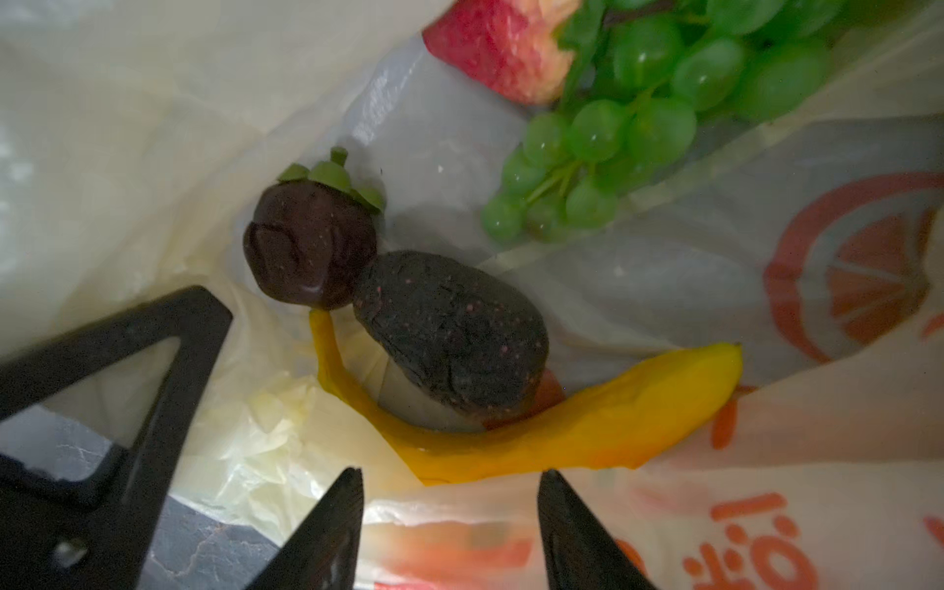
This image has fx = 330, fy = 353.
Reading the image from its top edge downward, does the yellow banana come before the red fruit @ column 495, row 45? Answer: No.
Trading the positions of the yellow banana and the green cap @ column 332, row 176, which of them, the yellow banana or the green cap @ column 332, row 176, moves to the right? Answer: The green cap.
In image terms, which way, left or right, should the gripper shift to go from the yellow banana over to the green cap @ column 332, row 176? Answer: Left.
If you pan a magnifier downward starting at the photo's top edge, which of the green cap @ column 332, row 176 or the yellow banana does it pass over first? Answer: The green cap.
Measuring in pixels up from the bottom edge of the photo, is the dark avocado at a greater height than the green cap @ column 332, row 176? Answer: No.
